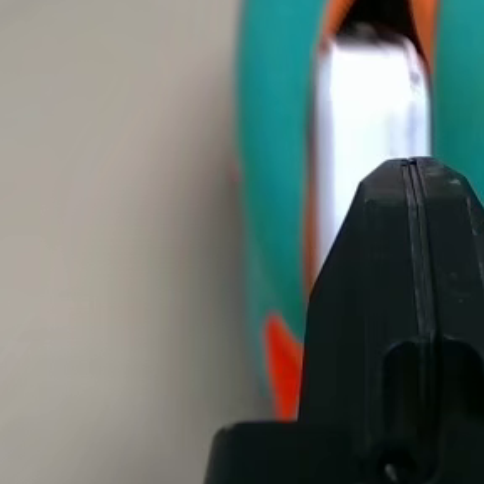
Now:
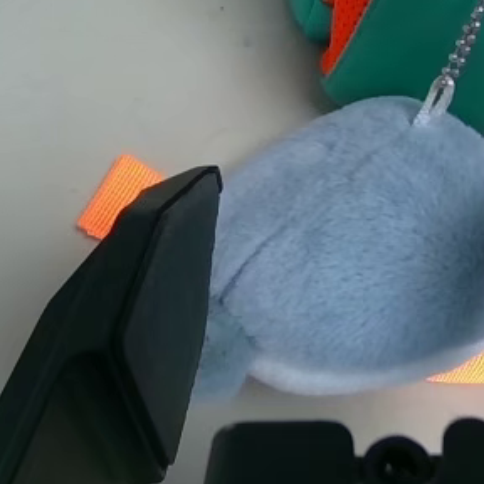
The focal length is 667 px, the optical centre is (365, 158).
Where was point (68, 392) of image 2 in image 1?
on the gripper
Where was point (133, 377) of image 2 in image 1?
on the gripper
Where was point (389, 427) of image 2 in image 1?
out of view
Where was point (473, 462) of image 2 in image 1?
on the gripper
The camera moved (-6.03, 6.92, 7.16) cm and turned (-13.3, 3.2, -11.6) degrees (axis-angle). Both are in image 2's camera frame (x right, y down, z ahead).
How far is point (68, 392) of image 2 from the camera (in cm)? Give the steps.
Same point in image 1: it moves with the camera, so can't triangulate
Depth: about 7.5 cm
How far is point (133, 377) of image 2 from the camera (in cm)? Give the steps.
Same point in image 1: it moves with the camera, so can't triangulate
Depth: about 8.0 cm
